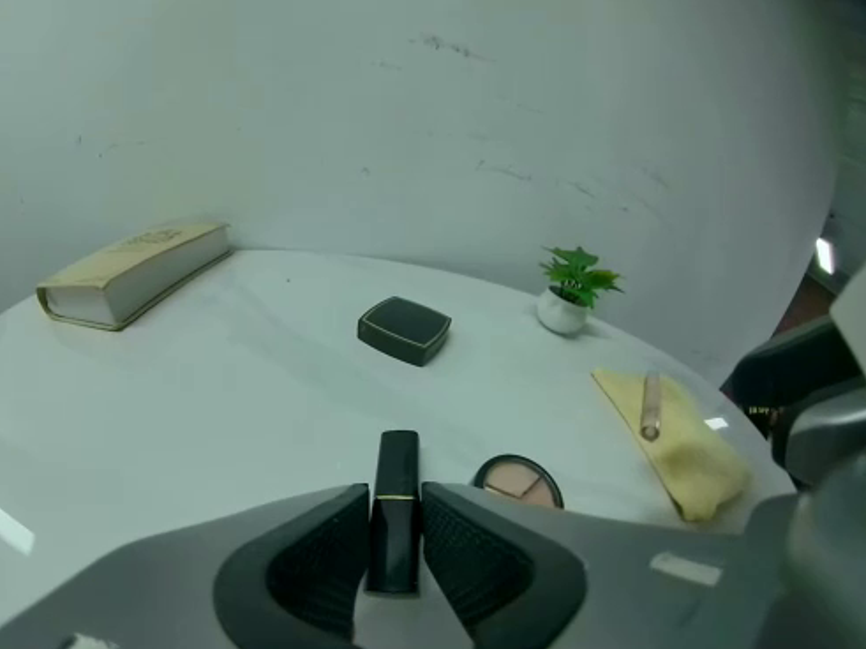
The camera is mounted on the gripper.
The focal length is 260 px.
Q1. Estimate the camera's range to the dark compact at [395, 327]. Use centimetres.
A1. Approx. 21.3 centimetres

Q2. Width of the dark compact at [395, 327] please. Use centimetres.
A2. Approx. 6.7 centimetres

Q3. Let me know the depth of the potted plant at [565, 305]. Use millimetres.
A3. Approx. 268 millimetres

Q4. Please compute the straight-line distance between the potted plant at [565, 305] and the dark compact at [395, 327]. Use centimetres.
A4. Approx. 20.0 centimetres

